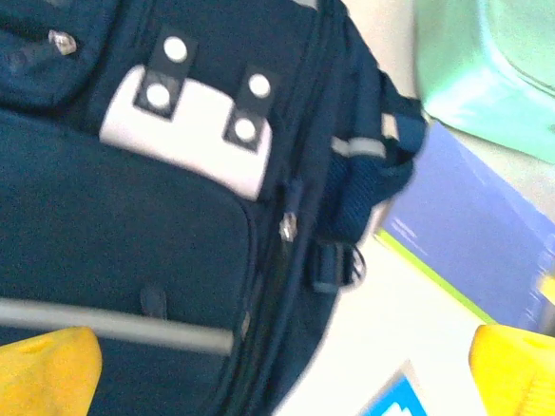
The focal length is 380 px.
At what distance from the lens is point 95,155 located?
7.96 inches

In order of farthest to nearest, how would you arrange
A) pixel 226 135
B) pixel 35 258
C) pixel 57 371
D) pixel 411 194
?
pixel 411 194 > pixel 226 135 > pixel 35 258 > pixel 57 371

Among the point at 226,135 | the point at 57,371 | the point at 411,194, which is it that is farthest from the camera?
the point at 411,194

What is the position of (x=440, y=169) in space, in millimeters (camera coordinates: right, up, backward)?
(163, 39, -372)

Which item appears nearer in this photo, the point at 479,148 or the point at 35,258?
the point at 35,258

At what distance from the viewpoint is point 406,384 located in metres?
0.31

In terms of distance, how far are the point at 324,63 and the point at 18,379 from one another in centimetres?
27.1

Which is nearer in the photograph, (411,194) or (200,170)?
(200,170)

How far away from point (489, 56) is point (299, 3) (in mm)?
167

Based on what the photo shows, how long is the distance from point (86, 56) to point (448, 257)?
33.4 cm

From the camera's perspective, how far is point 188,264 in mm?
208

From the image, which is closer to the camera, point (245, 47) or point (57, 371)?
point (57, 371)

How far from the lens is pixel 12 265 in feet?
0.59

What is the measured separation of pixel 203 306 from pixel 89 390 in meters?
0.12

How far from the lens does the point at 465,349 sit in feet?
1.12

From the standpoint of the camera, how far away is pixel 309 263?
250 millimetres

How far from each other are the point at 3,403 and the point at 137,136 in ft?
0.60

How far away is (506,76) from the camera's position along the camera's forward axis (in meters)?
0.31

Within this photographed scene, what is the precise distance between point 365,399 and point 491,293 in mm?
171

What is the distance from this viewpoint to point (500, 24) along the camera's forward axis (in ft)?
1.03

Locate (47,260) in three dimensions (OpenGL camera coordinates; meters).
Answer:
(-0.114, -0.026, -0.184)

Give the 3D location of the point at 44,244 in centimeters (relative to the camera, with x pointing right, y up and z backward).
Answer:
(-11.6, -1.8, -18.5)

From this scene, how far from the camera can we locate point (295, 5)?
10.87 inches
